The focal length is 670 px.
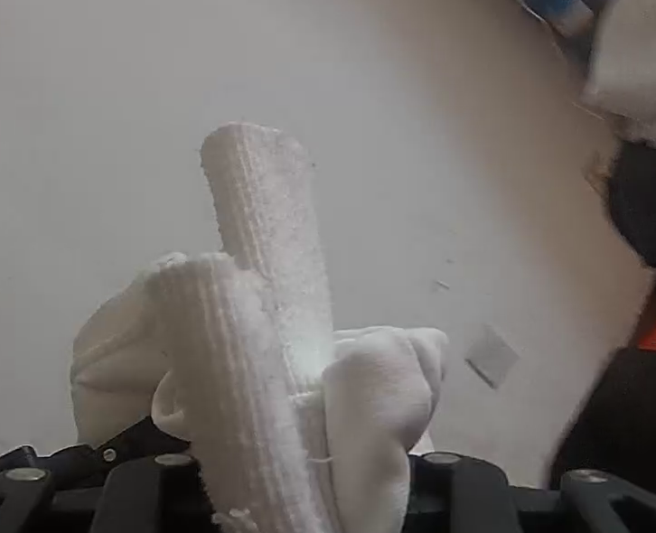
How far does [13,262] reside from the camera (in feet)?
3.193

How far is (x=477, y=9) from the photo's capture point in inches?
54.18

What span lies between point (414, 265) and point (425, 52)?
442 mm

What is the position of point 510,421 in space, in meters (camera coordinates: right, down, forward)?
(0.338, 0.285, 1.200)

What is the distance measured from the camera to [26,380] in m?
0.942

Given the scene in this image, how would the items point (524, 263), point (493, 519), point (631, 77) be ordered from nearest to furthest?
point (493, 519) → point (631, 77) → point (524, 263)

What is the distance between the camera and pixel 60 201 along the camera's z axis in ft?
3.343

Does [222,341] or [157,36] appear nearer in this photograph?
[222,341]

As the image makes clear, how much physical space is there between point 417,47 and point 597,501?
4.334 ft

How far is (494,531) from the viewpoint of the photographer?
76 mm

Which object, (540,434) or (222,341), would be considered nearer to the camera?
(222,341)

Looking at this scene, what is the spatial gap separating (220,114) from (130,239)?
27.4 cm

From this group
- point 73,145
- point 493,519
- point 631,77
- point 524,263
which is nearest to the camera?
point 493,519

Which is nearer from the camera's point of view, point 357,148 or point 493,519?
point 493,519

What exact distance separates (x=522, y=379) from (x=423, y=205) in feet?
1.235

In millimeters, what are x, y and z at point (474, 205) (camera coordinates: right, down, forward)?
(280, -117, 1271)

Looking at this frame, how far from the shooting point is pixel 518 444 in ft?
3.920

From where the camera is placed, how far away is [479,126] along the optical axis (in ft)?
4.303

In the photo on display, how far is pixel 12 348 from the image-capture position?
945mm

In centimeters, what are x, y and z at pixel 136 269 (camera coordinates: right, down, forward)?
(-30.1, 0.4, 104.0)

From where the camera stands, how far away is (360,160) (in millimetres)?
1216

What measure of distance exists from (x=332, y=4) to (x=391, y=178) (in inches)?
14.63

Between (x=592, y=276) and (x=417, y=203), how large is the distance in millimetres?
415
